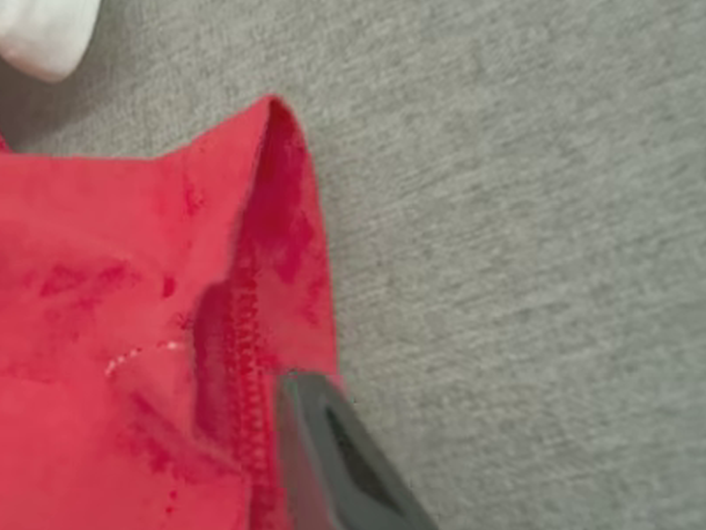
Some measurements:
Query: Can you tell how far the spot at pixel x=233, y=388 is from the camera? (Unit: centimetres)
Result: 12.6 cm
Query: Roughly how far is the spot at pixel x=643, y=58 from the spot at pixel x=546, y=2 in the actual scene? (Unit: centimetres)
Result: 1.9 cm
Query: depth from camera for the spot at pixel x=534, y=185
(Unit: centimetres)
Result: 13.7 cm
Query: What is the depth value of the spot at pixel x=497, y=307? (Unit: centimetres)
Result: 13.0 cm
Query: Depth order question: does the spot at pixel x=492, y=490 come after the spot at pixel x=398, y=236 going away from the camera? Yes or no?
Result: No
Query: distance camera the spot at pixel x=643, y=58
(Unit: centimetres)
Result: 14.1 cm
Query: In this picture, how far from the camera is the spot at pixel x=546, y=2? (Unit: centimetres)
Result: 15.2 cm
